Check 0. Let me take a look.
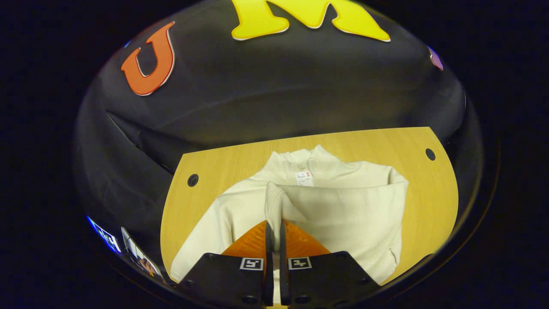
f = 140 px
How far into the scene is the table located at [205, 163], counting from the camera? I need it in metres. 0.444
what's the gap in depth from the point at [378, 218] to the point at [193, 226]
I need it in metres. 0.129
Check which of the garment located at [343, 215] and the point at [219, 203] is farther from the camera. point at [219, 203]
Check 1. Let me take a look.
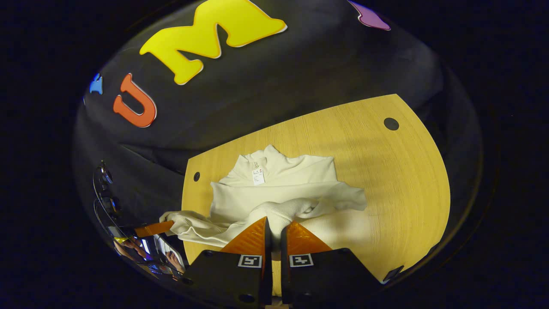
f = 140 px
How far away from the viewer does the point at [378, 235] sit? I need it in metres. 0.234
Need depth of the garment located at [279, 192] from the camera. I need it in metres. 0.423
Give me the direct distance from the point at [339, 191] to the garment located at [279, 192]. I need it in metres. 0.186
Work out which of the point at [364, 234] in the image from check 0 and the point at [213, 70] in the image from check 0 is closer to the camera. point at [364, 234] in the image from check 0
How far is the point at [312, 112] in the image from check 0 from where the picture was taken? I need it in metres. 0.363
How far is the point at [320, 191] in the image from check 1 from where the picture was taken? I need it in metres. 0.364
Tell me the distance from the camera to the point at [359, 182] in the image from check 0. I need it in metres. 0.288
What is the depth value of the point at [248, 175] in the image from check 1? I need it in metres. 0.504
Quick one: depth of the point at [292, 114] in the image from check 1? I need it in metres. 0.508
